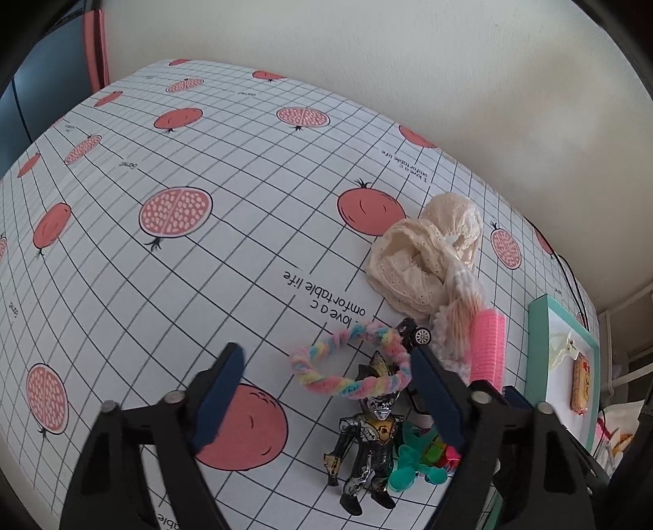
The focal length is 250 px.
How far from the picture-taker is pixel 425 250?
181 millimetres

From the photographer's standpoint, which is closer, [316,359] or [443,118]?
[316,359]

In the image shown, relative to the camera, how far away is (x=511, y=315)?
221mm

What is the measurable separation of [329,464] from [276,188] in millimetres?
221

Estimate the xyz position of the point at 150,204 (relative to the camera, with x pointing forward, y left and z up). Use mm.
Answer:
(182, 160, 70)

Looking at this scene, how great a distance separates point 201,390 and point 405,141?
1.227 feet

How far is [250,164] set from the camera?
0.23m

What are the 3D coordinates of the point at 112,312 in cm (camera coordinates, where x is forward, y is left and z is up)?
(13.7, 16.0, -2.4)

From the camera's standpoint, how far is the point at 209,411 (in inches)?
2.61

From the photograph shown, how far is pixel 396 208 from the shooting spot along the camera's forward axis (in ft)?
0.79

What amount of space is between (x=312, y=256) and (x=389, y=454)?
0.15 m

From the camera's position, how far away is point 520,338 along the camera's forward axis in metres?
0.21

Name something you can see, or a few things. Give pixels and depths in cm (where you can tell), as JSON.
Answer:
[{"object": "rainbow twisted ring", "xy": [351, 358]}, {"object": "black toy car", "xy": [414, 332], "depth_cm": 15.1}, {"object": "pomegranate-print tablecloth", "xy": [163, 285], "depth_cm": 15.7}]

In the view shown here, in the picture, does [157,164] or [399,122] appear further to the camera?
[399,122]

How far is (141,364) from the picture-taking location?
130 millimetres

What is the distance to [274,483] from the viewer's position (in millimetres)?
119

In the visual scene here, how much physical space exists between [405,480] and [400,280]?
0.14m
